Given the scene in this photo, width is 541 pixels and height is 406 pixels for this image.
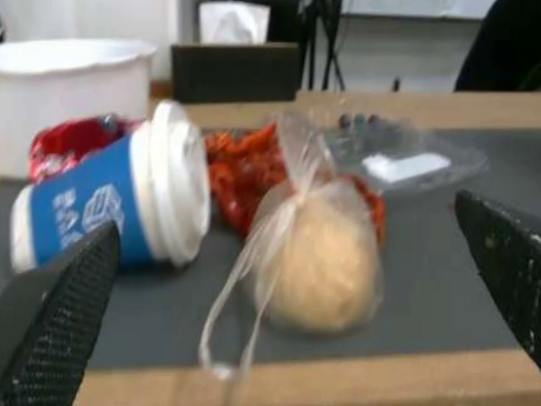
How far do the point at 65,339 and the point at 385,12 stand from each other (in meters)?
2.746

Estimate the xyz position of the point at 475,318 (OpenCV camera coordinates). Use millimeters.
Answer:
(132, 56, 272)

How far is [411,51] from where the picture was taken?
9.407ft

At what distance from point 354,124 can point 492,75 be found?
1.564 metres

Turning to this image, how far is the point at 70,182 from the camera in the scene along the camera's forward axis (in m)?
0.269

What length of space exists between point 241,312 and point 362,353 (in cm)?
7.6

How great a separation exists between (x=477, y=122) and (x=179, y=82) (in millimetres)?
499

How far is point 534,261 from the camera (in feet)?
0.289

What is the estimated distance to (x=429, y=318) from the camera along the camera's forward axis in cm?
26.9

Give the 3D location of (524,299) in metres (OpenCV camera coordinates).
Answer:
(0.056, 0.016, 0.092)

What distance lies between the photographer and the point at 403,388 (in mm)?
222

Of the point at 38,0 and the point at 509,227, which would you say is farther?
the point at 38,0

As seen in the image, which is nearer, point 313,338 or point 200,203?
point 313,338

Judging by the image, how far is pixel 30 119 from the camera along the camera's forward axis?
37.0cm

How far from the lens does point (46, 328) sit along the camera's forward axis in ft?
0.267

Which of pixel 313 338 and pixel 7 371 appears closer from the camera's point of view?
pixel 7 371

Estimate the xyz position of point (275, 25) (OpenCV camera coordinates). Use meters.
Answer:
(0.023, -0.828, 2.501)

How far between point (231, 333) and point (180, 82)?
50.4cm

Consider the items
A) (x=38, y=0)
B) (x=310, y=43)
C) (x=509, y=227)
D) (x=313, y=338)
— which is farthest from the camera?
(x=310, y=43)

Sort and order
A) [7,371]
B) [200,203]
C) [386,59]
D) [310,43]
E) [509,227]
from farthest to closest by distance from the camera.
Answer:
[386,59] > [310,43] > [200,203] > [509,227] > [7,371]

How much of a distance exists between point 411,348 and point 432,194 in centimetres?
21.7

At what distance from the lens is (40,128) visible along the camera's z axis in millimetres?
377

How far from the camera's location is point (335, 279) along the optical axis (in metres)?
0.238
